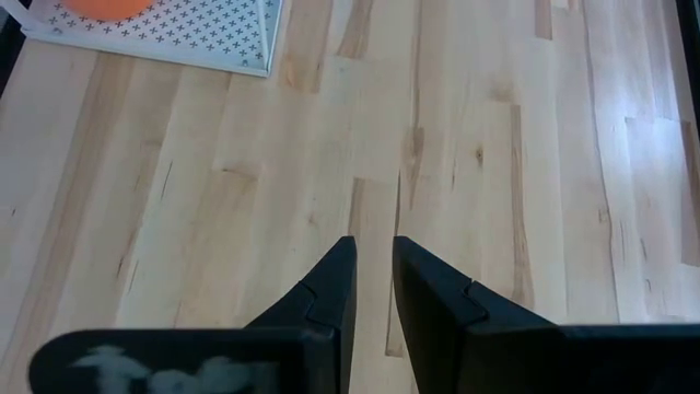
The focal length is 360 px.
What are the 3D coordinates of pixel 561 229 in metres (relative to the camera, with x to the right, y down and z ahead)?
(0.219, 0.034, 0.361)

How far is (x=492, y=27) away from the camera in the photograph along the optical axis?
1.356ft

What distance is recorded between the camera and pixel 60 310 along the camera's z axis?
276 millimetres

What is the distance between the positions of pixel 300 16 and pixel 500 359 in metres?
0.396

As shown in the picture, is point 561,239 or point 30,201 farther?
point 561,239

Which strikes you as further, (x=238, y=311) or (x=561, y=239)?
(x=561, y=239)

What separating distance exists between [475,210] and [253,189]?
0.703 ft

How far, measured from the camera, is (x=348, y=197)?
0.335 m

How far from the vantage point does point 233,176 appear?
32.3cm

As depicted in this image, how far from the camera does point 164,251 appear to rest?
11.74 inches

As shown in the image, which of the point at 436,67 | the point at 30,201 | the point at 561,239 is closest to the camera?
the point at 30,201

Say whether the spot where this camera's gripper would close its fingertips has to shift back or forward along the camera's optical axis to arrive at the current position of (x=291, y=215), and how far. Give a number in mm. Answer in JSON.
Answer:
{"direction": "forward", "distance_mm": 213}

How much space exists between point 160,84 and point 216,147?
0.270 feet

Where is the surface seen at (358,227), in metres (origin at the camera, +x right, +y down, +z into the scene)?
(0.010, 0.029, 0.329)

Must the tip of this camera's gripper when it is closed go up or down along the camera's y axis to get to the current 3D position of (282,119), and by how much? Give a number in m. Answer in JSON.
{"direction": "up", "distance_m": 0.092}

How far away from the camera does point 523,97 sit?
39.5 centimetres

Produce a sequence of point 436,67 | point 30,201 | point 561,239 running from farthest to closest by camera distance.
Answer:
point 436,67 > point 561,239 > point 30,201

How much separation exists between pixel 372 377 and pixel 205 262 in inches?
6.76

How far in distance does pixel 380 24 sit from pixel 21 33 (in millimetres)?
344

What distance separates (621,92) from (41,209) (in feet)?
1.994

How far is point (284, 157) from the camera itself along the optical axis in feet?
1.100

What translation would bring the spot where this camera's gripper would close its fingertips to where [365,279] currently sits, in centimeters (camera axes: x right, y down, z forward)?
(0.6, 5.6, 21.0)

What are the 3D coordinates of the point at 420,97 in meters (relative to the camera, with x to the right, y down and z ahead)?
(0.077, -0.103, 0.374)

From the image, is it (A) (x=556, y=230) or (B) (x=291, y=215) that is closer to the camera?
(B) (x=291, y=215)

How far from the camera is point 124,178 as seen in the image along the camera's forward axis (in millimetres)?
308

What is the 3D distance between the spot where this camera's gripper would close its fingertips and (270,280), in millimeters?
218

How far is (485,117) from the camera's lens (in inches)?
14.97
